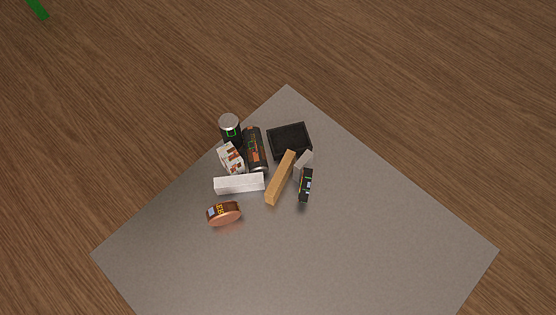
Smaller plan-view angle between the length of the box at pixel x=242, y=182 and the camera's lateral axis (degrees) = 7
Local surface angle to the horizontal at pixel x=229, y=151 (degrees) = 0
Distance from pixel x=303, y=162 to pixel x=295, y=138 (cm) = 14.6
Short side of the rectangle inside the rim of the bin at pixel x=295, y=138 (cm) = 7.4
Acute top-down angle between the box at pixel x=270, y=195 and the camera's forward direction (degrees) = 27
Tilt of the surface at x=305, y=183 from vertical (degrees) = 90
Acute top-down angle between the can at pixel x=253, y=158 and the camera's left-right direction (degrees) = 78
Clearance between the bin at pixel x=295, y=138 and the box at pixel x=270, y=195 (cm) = 0.6
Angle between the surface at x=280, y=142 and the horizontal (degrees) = 0
